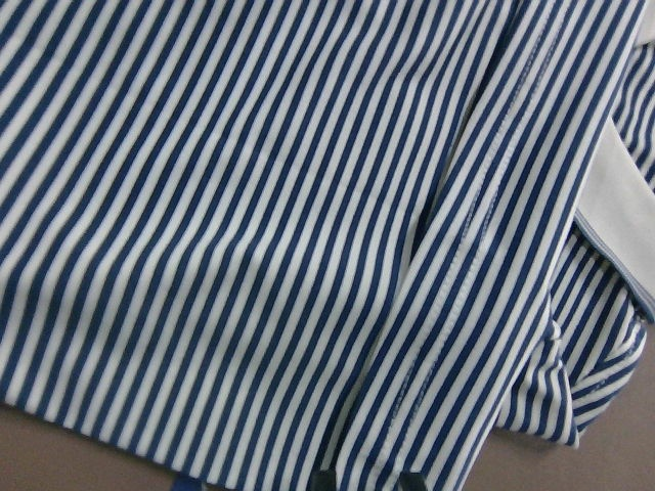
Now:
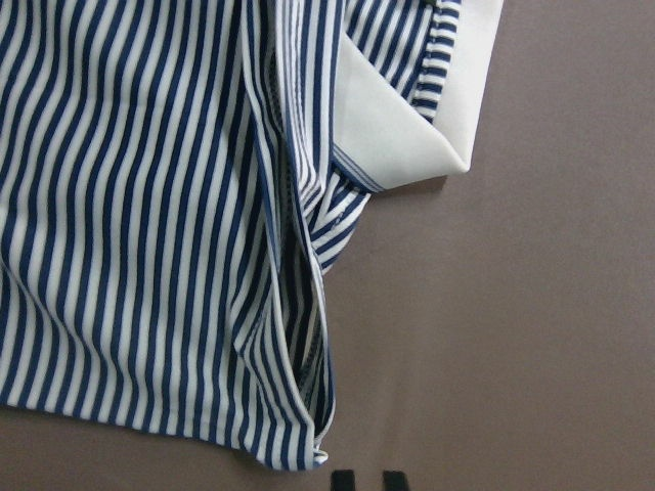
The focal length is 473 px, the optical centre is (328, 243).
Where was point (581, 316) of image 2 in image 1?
out of view
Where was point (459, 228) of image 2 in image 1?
out of view
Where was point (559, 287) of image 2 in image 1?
out of view
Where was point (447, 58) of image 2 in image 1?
out of view
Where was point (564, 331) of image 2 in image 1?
out of view
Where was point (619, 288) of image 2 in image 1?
out of view
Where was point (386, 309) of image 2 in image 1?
out of view
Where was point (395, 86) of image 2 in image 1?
out of view
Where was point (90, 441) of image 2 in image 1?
out of view
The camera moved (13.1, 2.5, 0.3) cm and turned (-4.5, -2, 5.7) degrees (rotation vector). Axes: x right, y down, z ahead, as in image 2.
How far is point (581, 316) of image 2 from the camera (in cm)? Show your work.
Same point in image 1: out of view, so can't triangulate
Depth ~ 21.5 cm
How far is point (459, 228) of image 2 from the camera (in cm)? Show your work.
Same point in image 1: out of view, so can't triangulate
Depth ~ 20.6 cm
